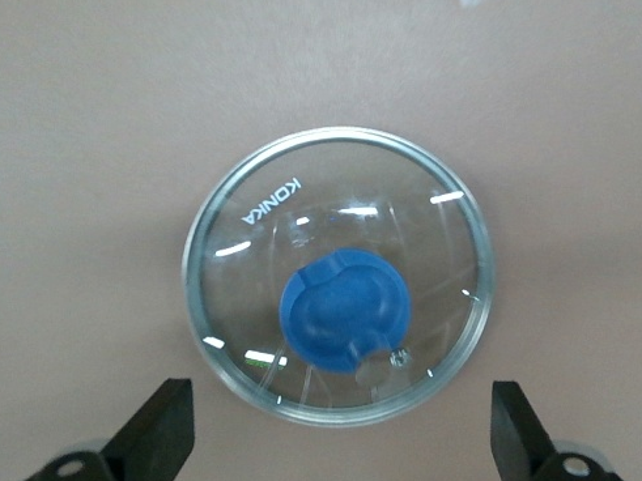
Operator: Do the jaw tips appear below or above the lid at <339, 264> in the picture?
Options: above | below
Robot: below
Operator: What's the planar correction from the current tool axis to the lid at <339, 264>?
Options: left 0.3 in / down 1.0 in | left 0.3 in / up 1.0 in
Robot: left 0.3 in / up 1.0 in
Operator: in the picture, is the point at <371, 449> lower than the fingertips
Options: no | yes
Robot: yes
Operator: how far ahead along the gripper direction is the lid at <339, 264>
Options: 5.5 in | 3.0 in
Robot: 3.0 in
